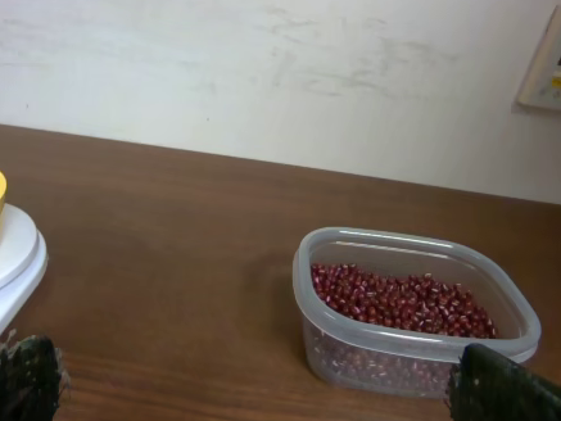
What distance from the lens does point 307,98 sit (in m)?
0.582

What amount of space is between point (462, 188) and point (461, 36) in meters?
0.223

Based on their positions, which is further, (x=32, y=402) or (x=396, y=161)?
(x=396, y=161)

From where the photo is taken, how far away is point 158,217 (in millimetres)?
450

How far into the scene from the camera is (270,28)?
0.538 metres

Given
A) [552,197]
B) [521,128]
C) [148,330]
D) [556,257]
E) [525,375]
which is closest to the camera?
[525,375]

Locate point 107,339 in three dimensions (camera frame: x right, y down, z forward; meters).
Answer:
(-0.126, 0.094, 0.297)

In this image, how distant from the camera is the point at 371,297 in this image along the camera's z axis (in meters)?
0.317

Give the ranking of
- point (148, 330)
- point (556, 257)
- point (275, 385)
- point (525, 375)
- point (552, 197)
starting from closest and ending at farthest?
1. point (525, 375)
2. point (275, 385)
3. point (148, 330)
4. point (556, 257)
5. point (552, 197)

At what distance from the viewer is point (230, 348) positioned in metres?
0.311

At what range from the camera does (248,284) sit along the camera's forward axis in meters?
0.378

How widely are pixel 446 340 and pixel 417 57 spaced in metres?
0.422

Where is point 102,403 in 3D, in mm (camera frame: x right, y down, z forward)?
(-112, 121, 255)

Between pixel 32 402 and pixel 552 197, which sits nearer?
pixel 32 402

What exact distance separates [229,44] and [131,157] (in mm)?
202

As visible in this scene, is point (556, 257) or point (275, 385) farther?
point (556, 257)

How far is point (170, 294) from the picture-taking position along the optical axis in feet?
1.146

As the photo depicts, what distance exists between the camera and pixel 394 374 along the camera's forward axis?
0.907 feet

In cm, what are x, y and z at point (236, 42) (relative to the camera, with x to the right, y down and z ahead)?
(-5.8, -22.1, 54.6)

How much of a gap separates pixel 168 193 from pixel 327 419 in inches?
12.63

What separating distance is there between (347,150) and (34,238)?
433 mm

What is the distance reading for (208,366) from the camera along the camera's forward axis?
0.960ft

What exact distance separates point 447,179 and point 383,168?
0.100 metres
